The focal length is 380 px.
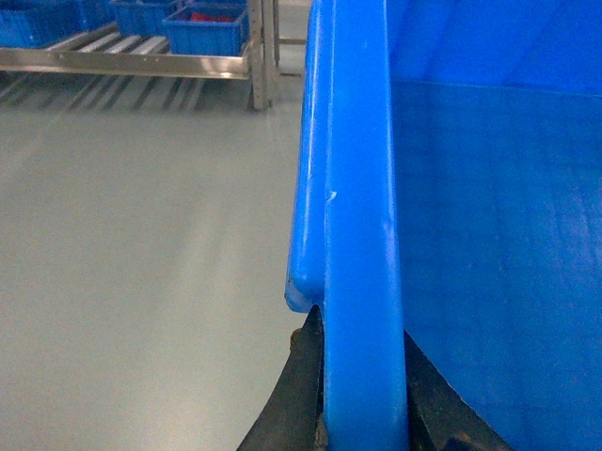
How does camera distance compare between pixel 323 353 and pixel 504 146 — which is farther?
pixel 504 146

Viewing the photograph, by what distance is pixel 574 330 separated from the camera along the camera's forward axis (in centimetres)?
23.9

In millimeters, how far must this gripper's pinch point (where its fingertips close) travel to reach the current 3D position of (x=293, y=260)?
26

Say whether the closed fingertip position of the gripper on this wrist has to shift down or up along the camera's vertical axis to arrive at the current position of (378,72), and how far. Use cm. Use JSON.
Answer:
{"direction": "up", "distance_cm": 6.2}

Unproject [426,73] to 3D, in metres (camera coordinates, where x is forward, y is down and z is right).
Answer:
(0.289, -0.123, 0.090)

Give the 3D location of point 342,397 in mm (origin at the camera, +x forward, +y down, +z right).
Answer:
(65, 28, 6)

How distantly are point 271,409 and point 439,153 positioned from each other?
252mm

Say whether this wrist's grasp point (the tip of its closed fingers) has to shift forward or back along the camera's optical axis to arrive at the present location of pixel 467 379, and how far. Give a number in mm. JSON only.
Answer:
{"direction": "forward", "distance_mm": 125}

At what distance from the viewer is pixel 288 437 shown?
0.062 meters

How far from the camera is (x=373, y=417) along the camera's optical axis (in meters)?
0.063

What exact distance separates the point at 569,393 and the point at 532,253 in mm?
88

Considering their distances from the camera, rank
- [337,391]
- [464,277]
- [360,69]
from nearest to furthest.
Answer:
[337,391] → [360,69] → [464,277]

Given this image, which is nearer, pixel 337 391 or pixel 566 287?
pixel 337 391

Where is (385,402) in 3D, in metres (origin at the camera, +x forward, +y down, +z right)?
(0.064, 0.029, 0.013)

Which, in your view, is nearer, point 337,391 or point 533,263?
point 337,391

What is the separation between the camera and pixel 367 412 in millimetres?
64

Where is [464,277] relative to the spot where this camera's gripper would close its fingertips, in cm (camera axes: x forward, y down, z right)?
(14.8, 0.6, 9.3)

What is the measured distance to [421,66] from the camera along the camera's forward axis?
28.2cm

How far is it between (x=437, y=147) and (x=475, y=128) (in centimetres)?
3.6

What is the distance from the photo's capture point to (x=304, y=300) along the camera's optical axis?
8.5 cm

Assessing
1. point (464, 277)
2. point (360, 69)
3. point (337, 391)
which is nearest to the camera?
point (337, 391)

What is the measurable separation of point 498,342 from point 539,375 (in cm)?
2.9

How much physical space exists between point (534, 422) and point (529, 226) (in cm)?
12.5

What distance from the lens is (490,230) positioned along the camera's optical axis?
0.260 metres

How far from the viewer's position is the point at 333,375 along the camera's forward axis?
0.067 m

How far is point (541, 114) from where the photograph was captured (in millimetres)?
295

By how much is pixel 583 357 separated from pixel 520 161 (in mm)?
140
